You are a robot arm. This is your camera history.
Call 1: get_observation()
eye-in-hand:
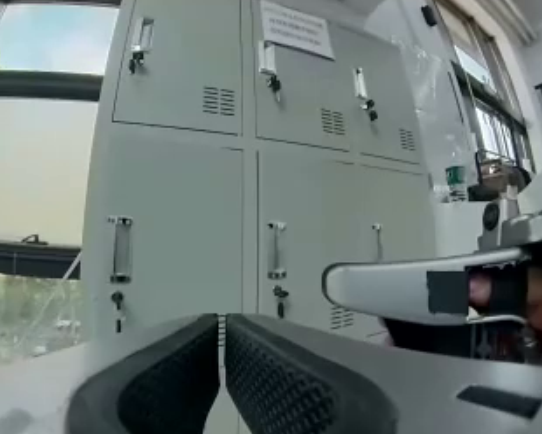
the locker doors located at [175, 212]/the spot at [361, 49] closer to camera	The locker doors located at [175, 212]
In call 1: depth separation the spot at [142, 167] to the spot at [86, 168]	0.63 meters
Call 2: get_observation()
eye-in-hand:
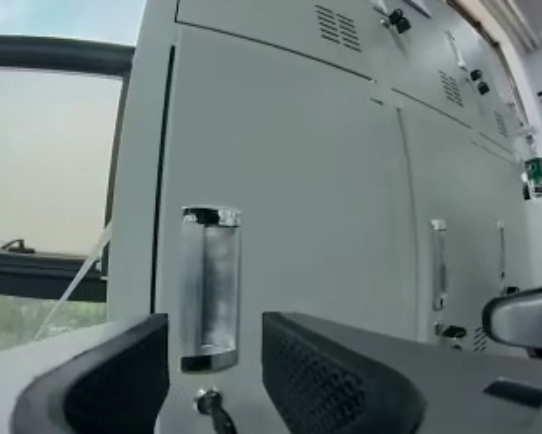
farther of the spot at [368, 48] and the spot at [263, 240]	The spot at [368, 48]
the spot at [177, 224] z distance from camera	0.17 meters
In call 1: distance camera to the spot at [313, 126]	0.60 meters
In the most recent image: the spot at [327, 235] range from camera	0.24 meters
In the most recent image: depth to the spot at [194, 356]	0.16 meters
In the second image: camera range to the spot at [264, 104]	0.22 meters
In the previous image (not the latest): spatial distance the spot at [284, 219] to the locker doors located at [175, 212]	0.22 meters
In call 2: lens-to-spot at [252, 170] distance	0.21 meters
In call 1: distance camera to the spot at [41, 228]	0.99 meters
